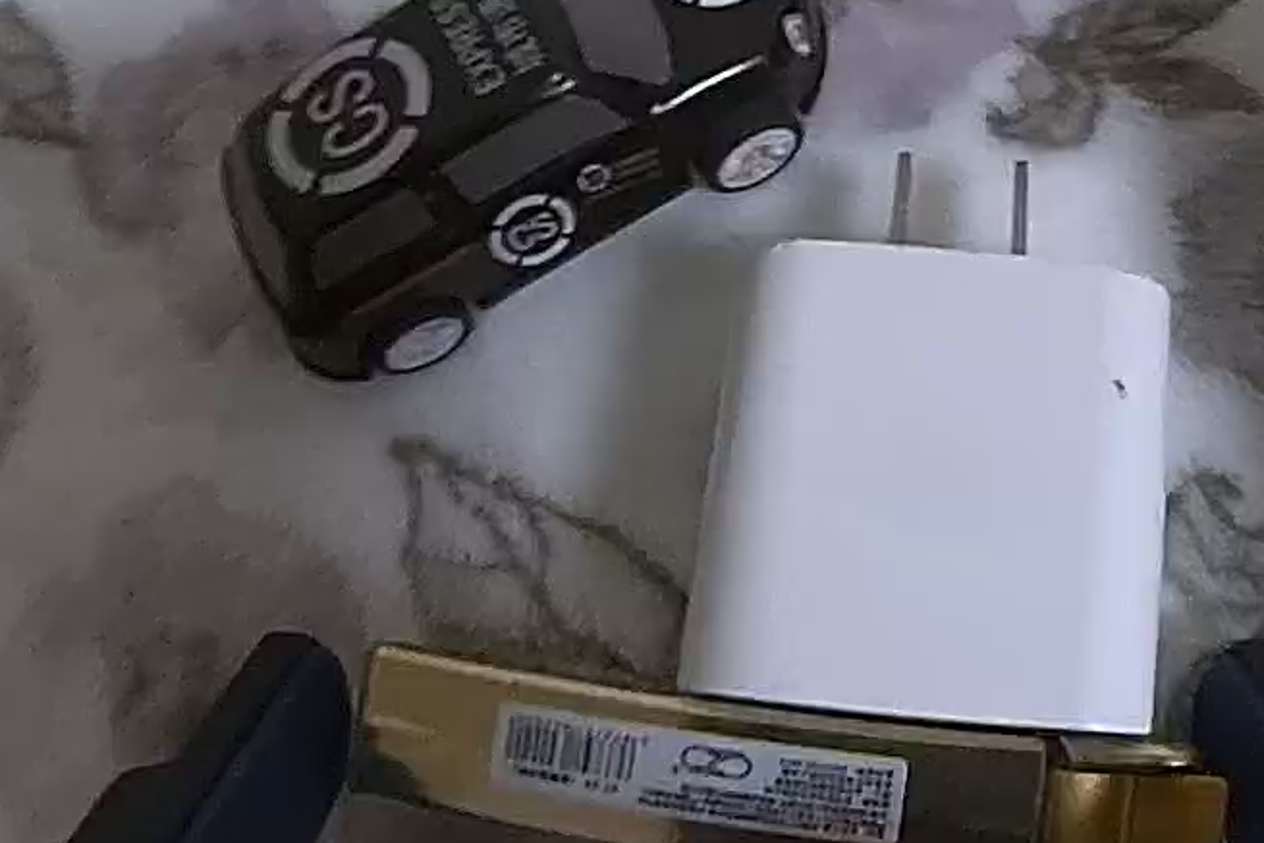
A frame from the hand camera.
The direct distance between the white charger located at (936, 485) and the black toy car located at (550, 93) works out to 54 mm.
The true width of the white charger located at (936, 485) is 39 mm.
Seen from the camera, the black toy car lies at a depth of 117 mm.
